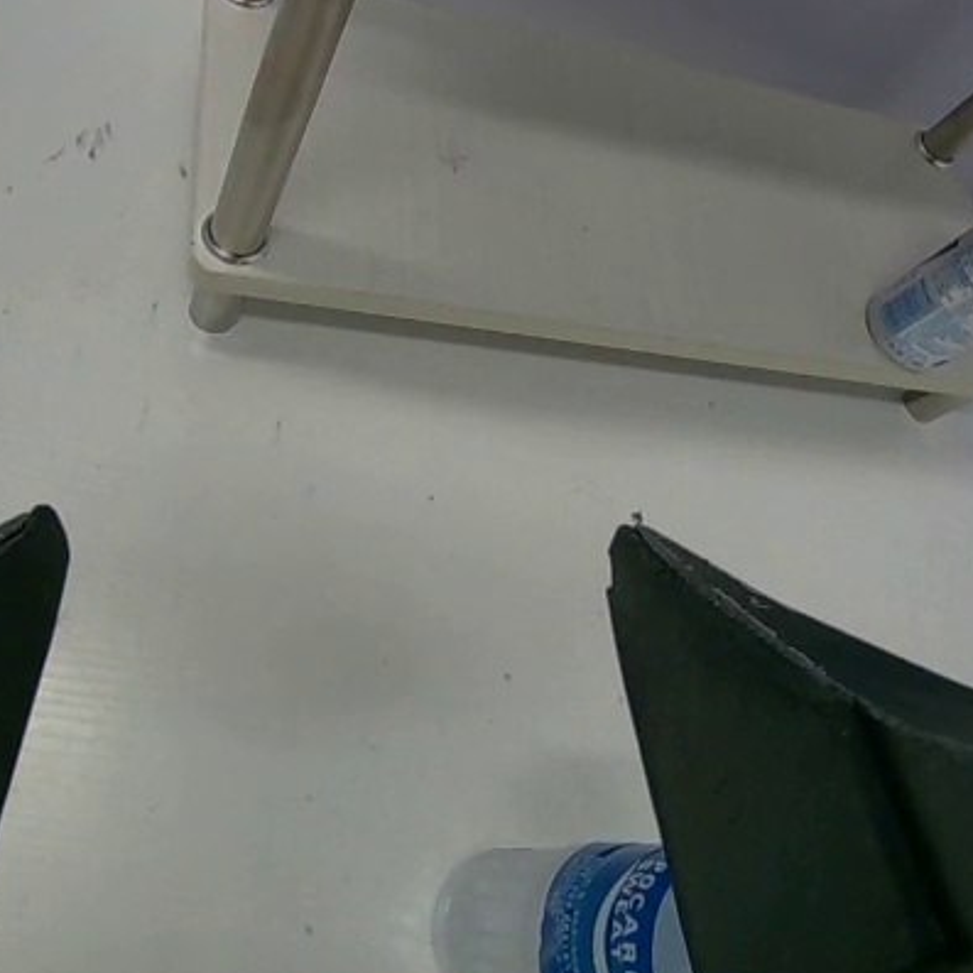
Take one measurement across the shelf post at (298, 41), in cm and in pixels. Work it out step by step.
Real span ~ 2.2 cm
Opposite edges: (273, 32), (335, 54)
Apparent span = sqrt((335 - 273)**2 + (54 - 32)**2) = 66 px
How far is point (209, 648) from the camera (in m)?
0.42
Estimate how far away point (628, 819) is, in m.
0.45
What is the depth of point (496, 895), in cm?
37.0
